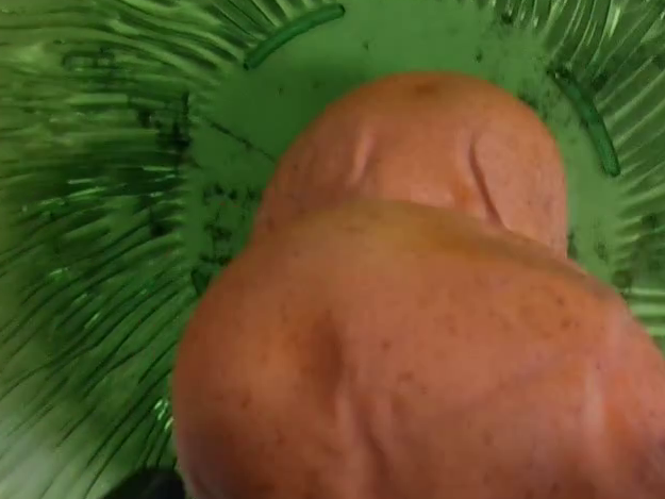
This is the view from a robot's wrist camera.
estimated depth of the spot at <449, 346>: 0.109 meters
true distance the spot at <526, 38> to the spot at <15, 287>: 0.132 meters
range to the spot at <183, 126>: 0.235 meters
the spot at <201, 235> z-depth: 0.237 meters
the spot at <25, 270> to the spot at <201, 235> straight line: 0.042 meters
